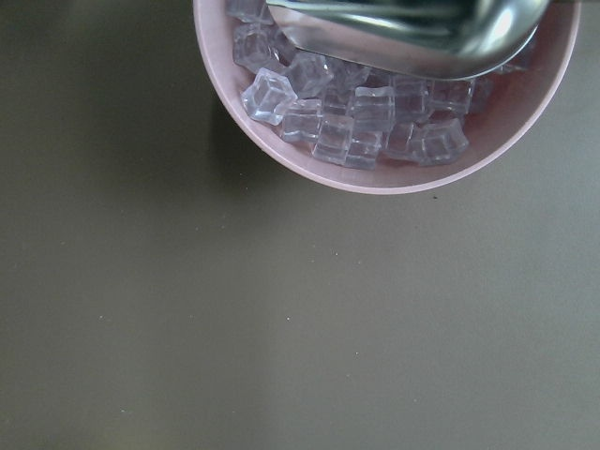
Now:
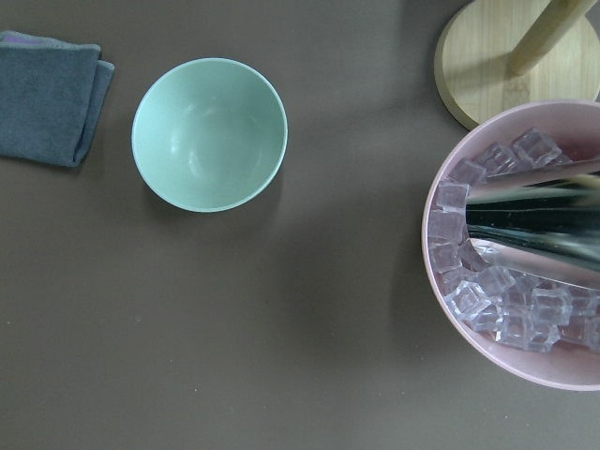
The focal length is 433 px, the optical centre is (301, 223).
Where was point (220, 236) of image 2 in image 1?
[2, 35]
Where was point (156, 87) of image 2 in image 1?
out of view
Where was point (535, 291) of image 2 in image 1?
[358, 90]
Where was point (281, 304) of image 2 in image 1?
[80, 122]
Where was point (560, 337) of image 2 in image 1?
[384, 147]
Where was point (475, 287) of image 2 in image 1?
[280, 78]
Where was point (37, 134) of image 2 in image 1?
out of view
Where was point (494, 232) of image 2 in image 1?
out of view
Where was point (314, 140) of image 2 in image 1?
out of view
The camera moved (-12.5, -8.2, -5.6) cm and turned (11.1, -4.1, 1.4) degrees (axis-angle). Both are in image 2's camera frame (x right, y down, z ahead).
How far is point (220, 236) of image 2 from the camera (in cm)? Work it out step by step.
In image 1: (2, 35)
Lens distortion: small
Corrected for the turn = (2, 35) rotated by (-11.1, 4.1, -1.4) degrees = (58, 140)
Disparity in x = 58 − 220 = -162 px
Pixels from centre = 58 − 301 = -243 px
Depth = (focal length × move right − pixels from centre × move ahead) ÷ disparity = (433 × (-12.5) − (-243) × (-5.6)) ÷ (-162) = (-5412.5 − 1360.8) ÷ (-162) = -6773.3 ÷ (-162) = 41.8 cm
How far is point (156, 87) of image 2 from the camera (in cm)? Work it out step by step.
In image 1: out of view, so can't triangulate
Estimated depth ≈ 37.9 cm
